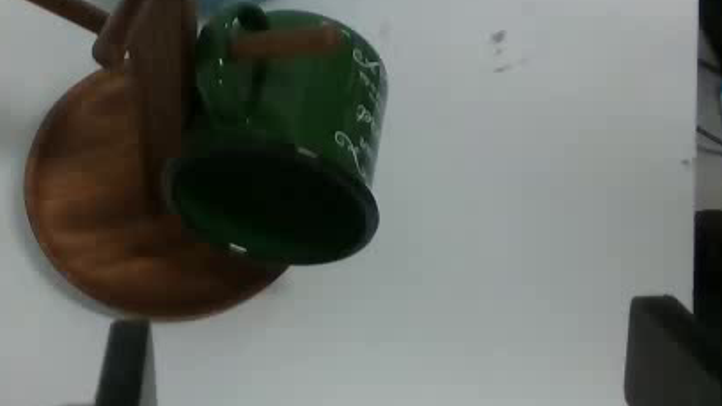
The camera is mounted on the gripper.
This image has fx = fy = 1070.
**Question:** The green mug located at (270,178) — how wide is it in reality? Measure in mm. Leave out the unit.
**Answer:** 76

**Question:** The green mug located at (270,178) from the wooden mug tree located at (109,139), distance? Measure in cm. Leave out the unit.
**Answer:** 10.2

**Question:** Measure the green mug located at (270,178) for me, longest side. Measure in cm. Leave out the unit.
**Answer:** 11.1

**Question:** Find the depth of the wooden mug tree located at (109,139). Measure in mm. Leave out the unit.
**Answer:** 540

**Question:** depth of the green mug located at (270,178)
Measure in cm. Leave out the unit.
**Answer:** 47.8

